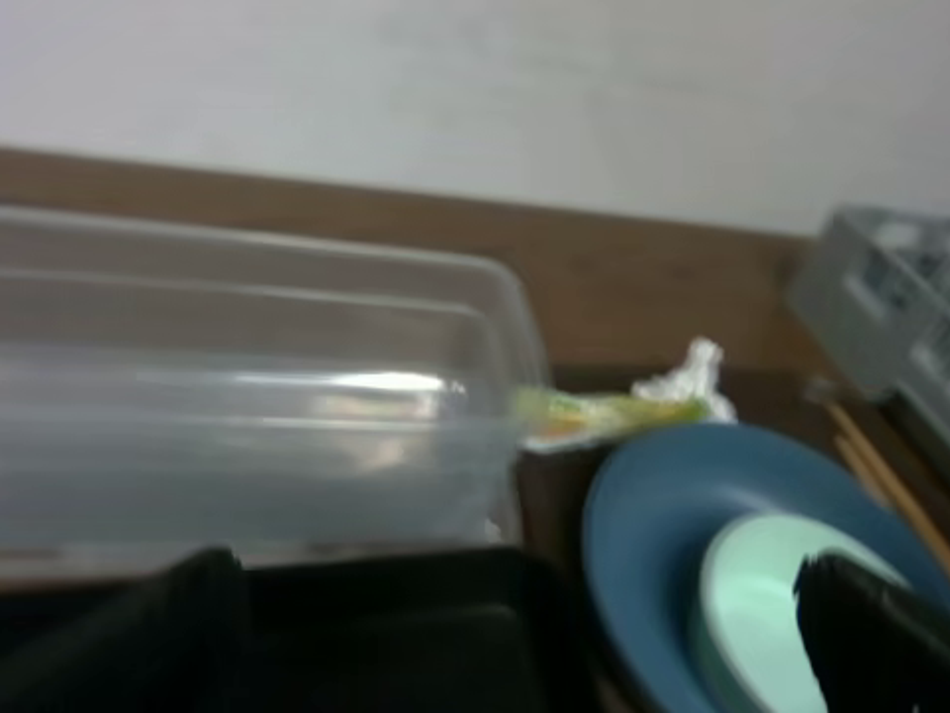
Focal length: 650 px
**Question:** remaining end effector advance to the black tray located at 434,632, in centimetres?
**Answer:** 14.3

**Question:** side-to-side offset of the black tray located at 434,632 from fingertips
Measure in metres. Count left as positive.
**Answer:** 0.040

